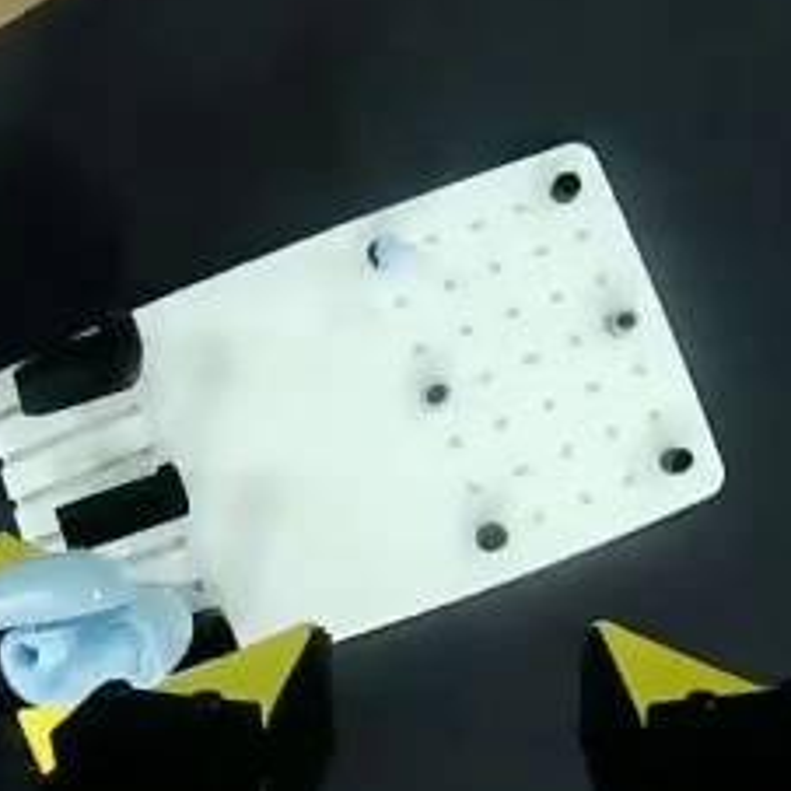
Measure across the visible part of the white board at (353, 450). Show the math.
Physical size ≈ 15.7 cm
Opposite edges: (278, 253), (415, 613)
Apparent size = √((415 - 278)² + (613 - 253)²) = 385 px
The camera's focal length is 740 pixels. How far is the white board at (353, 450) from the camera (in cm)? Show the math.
Depth = focal length · physical size / apparent size = 740 · 15.7 / 385 = 30.2 cm
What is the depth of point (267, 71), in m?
0.310
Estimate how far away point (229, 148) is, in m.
0.306
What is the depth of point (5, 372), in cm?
28.5
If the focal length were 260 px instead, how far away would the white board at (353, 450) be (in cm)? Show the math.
Depth = focal length · physical size / apparent size = 260 · 15.7 / 385 = 10.6 cm
